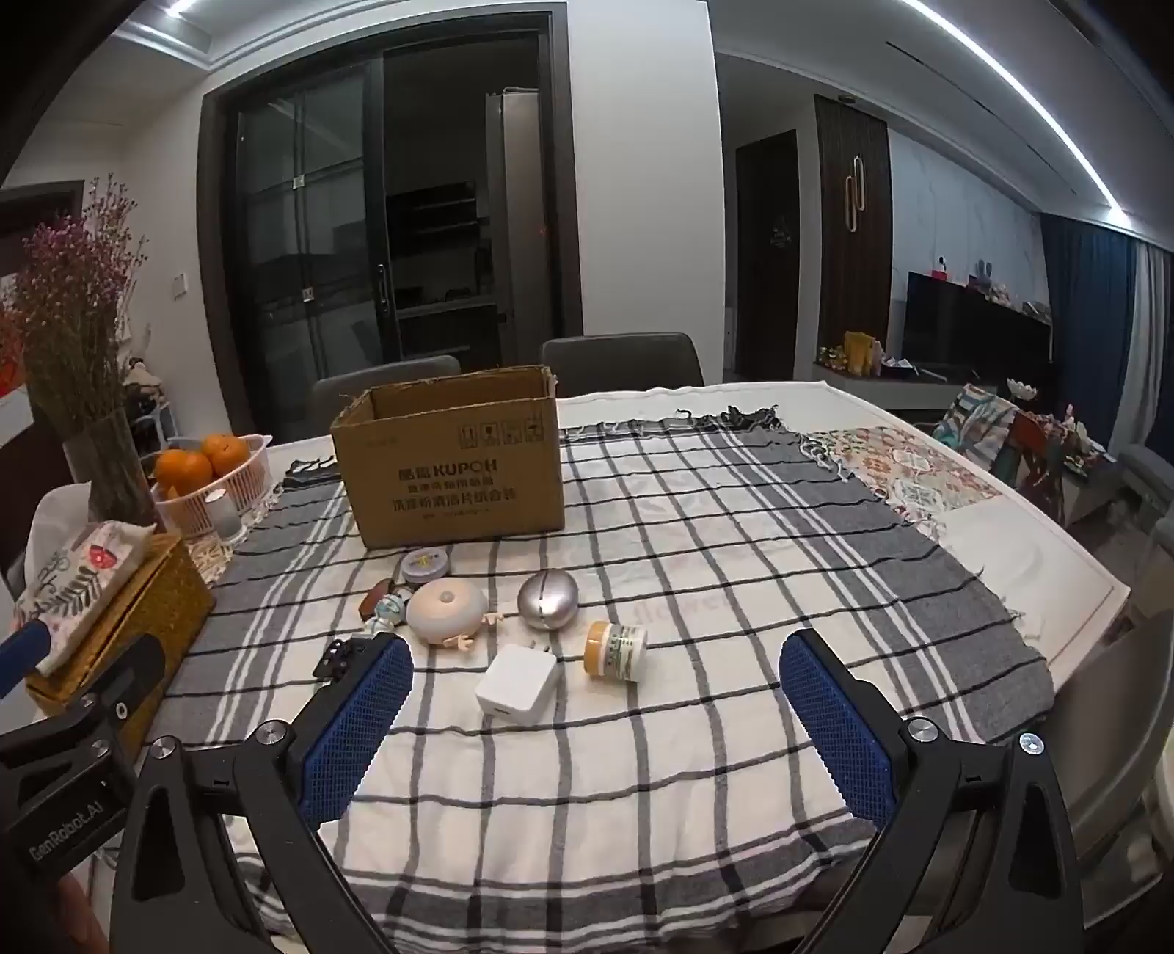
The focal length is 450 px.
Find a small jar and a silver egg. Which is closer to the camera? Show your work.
Small jar: at (614, 649), depth ~ 30.1 cm
Silver egg: at (547, 599), depth ~ 36.0 cm
Compare the depths: 30.1 < 36.0
Closer to the camera: small jar
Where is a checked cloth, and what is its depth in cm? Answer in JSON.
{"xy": [660, 770], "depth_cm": 25.0}
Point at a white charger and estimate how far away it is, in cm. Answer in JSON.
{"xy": [515, 688], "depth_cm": 28.9}
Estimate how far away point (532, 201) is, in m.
1.533
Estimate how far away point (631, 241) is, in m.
1.489
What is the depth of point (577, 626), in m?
0.368
